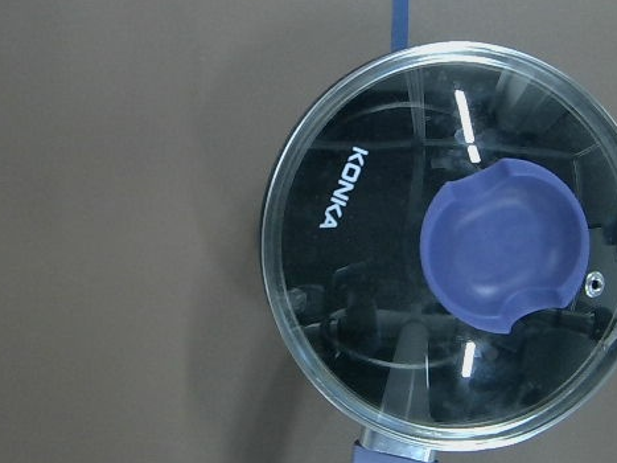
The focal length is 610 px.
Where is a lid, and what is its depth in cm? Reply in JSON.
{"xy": [457, 252], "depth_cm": 22.1}
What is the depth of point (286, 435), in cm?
33.7
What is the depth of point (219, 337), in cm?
33.5
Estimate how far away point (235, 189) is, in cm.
34.1
